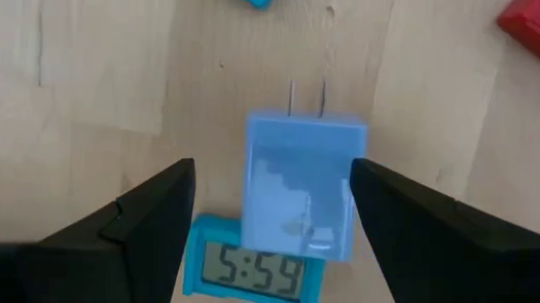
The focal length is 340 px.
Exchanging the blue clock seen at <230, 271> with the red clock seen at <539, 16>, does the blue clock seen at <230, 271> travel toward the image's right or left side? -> right
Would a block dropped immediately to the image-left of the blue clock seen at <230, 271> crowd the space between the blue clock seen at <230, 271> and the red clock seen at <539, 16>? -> no
